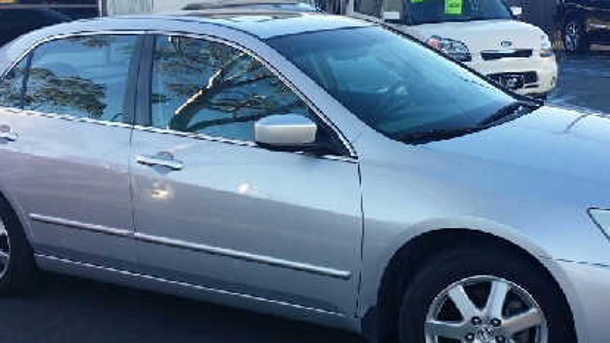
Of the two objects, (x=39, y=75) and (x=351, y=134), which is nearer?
(x=351, y=134)

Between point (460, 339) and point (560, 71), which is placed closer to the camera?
point (460, 339)

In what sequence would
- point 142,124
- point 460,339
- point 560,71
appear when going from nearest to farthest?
point 460,339
point 142,124
point 560,71

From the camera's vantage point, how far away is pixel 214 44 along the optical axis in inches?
177

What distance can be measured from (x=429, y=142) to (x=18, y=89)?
2.44 meters

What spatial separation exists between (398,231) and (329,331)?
3.57 feet

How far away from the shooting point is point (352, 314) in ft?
12.9

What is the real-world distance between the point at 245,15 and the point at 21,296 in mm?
2056

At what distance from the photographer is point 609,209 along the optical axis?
3.41 m

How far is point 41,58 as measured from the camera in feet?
16.7

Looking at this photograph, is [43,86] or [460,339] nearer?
[460,339]

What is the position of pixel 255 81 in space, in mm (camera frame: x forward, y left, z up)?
(4325, 232, 424)

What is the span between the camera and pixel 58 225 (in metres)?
4.81

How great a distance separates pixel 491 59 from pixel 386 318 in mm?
7860

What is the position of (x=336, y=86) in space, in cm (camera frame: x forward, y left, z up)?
(425, -15, 40)

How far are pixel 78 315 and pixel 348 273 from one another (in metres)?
1.84

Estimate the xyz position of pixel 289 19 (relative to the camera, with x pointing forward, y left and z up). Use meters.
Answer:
(4.85, 0.08, 0.80)

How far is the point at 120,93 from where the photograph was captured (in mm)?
4661

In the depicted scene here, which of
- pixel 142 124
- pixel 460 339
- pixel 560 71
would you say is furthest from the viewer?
pixel 560 71

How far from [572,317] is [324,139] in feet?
4.24

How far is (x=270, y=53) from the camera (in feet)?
14.1

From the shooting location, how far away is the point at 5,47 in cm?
531

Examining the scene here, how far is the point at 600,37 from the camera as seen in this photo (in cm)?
1964
